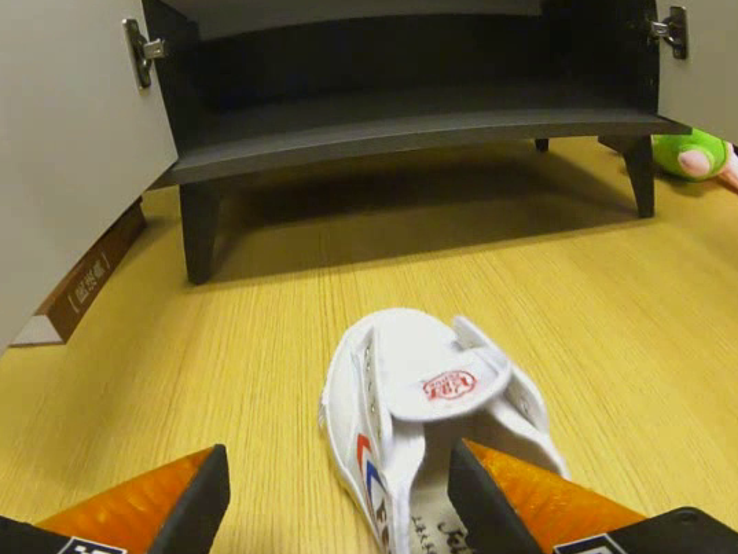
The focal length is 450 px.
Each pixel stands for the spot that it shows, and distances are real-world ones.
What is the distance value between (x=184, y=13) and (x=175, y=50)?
0.08 metres

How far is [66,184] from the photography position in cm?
16.8

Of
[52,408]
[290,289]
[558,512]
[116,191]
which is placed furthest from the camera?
[290,289]

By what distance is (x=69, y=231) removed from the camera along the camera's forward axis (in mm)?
170

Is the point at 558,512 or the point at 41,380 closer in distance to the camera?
the point at 558,512

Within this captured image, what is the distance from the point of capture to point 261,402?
25.4cm

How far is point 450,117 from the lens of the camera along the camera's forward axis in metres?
0.32

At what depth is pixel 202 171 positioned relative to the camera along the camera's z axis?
0.29m

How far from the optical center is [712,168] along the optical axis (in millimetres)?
400

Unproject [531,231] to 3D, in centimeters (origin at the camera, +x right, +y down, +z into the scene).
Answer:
(15.2, -4.7, 38.9)

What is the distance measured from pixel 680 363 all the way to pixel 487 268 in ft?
0.57

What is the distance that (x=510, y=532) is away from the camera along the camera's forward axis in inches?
3.55

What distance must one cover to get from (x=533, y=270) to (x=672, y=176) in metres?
0.35

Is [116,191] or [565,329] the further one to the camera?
[565,329]

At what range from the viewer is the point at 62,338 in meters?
0.31

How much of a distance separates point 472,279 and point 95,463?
30.5cm

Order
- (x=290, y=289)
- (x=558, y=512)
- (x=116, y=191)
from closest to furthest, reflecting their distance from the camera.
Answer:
(x=558, y=512)
(x=116, y=191)
(x=290, y=289)

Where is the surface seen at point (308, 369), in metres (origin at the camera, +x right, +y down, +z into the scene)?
(-0.039, 0.068, 0.276)

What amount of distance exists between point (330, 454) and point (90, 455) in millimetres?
155

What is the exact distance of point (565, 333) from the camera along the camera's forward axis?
0.27 m

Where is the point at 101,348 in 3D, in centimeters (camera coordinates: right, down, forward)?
(-21.6, 6.8, 30.6)

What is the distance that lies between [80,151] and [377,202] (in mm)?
339

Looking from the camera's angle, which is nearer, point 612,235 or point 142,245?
point 612,235
